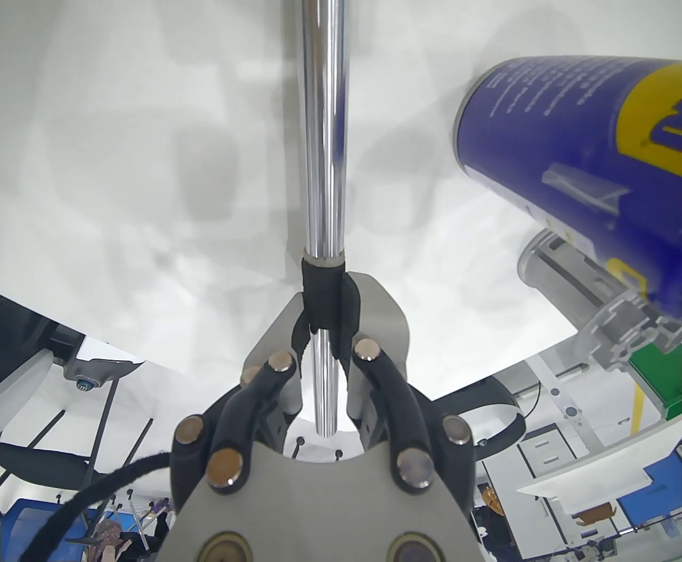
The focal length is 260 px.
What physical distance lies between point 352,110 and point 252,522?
0.122 meters

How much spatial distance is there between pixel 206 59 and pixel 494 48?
102 mm

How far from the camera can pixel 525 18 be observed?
0.261 feet

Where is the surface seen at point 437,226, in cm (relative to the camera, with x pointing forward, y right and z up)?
(12.7, 5.2, 2.6)

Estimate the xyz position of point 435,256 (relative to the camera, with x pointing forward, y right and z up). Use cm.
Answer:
(13.8, 5.5, 1.2)

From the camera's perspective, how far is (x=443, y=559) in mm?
42

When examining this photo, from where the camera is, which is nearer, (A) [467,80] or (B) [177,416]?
(A) [467,80]

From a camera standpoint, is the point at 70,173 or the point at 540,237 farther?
the point at 540,237

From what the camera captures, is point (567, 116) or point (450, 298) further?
point (450, 298)

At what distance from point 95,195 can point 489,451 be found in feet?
5.457

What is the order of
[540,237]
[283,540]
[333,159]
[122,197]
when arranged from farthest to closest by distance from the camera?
[540,237] → [122,197] → [333,159] → [283,540]

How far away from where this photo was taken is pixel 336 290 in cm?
11.4

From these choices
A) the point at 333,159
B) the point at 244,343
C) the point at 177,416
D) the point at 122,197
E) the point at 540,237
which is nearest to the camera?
the point at 333,159

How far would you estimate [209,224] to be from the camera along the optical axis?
120 mm

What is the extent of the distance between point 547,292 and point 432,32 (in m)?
0.135

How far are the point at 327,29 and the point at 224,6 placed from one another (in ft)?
0.119

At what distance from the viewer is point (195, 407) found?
4.222 ft

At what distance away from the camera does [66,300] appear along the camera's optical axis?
140 mm

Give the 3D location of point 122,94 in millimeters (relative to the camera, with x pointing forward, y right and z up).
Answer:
(85, -76, 66)

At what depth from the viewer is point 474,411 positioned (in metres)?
1.104

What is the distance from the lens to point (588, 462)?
659mm

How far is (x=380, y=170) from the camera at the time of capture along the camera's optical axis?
10.9 cm

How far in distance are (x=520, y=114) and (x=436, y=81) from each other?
0.036 metres
